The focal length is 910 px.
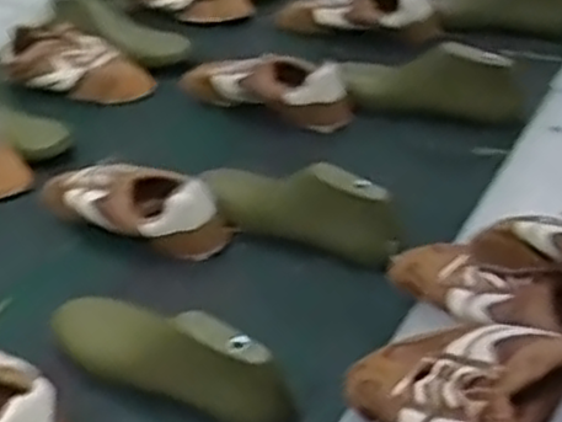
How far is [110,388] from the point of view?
854 mm

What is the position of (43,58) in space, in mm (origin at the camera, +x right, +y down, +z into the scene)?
(-339, -218, 1318)

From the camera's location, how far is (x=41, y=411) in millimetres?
758

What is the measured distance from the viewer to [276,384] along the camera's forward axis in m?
0.750

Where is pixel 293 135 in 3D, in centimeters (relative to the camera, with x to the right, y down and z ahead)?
(1.7, -10.3, 125.2)

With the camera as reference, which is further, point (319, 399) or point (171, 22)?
point (171, 22)

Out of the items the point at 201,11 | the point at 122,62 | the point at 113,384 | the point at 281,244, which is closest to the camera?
the point at 113,384

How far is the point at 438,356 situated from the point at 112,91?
2.581ft

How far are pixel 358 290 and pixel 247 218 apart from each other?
158 mm

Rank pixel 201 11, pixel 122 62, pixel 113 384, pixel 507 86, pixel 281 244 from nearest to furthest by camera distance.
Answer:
pixel 113 384 → pixel 281 244 → pixel 507 86 → pixel 122 62 → pixel 201 11

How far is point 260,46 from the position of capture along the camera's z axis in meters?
1.557

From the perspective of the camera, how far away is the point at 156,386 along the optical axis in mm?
804

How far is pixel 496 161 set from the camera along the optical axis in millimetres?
1146

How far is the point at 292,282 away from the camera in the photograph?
3.063 feet

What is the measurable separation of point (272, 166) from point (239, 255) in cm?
34.2

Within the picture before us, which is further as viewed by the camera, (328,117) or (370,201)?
(328,117)

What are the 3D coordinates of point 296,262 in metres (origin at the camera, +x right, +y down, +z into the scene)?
(0.017, 0.053, 0.944)

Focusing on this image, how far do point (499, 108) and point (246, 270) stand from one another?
1.292 ft

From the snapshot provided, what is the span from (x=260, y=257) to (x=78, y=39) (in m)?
0.614

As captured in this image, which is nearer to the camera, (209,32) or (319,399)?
(319,399)

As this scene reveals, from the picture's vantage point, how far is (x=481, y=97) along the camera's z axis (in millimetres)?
1125

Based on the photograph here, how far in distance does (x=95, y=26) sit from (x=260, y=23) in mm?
296

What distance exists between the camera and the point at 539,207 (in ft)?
3.801
